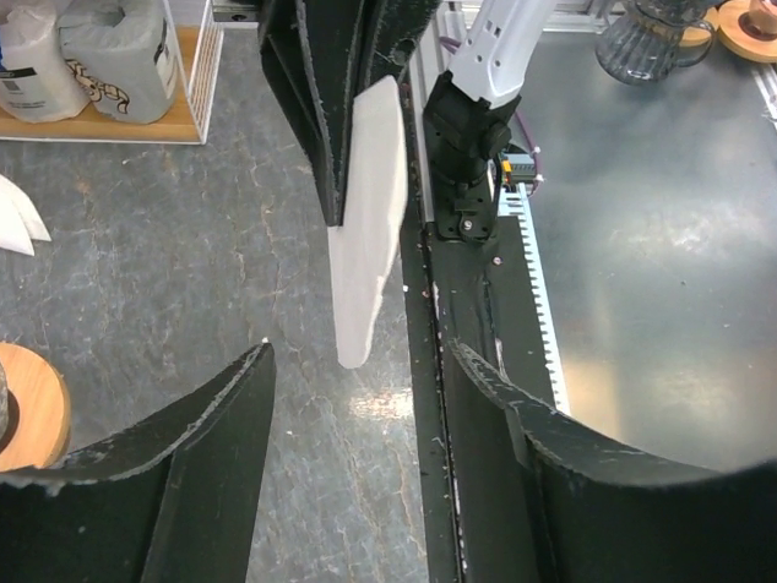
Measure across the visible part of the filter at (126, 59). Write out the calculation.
Real size ≈ 11.9 cm
Endpoints: (66, 59), (177, 59)
Apparent size = 177 − 66 = 111 px
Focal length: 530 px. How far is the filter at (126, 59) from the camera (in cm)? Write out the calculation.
Distance from the camera = focal length × real size / apparent size = 530 × 11.9 / 111 = 56.8 cm
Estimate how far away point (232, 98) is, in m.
0.687
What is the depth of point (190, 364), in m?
0.538
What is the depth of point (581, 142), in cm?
69.3
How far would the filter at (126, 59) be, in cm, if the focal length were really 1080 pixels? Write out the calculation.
Distance from the camera = focal length × real size / apparent size = 1080 × 11.9 / 111 = 115.8 cm
